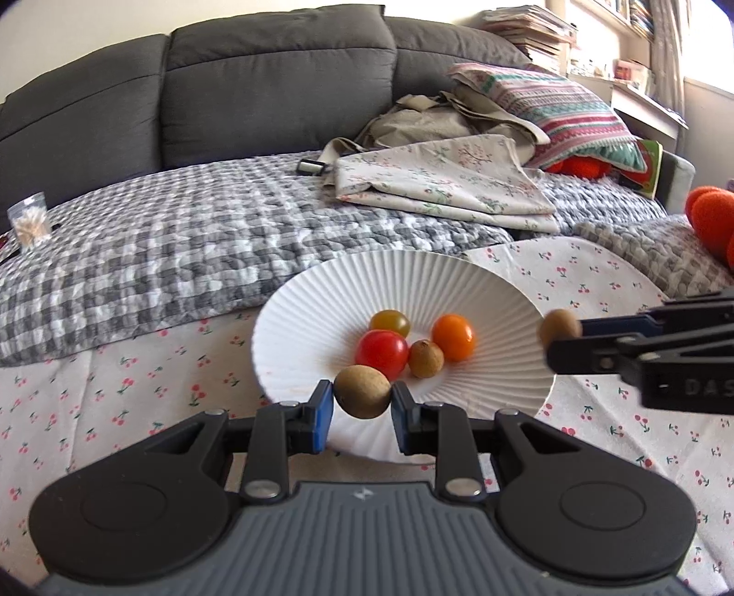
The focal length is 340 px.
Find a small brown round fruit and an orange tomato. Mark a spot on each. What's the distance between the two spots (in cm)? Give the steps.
Small brown round fruit: at (426, 356), depth ≈ 23.1 cm
Orange tomato: at (452, 332), depth ≈ 24.2 cm
Offset across the image ≈ 2.7 cm
Depth offset = 24.2 − 23.1 = 1.1 cm
Straight-line distance = √(offset across the image² + depth offset²) = √(2.7² + 1.1²) = 2.9 cm
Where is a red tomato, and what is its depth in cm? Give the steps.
Pixel: (383, 350)
Edge pixels: (359, 340), (406, 363)
Size in the image = √((406 − 359)² + (363 − 340)²) = 52 px
Actual size ≈ 3.6 cm
Depth = focal length × actual size / size in the image = 340 × 3.6 / 52 = 23.5 cm
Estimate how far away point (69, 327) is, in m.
0.25
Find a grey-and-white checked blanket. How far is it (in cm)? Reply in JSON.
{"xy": [164, 249], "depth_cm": 30.5}
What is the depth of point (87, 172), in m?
0.56
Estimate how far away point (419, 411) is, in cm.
10.8
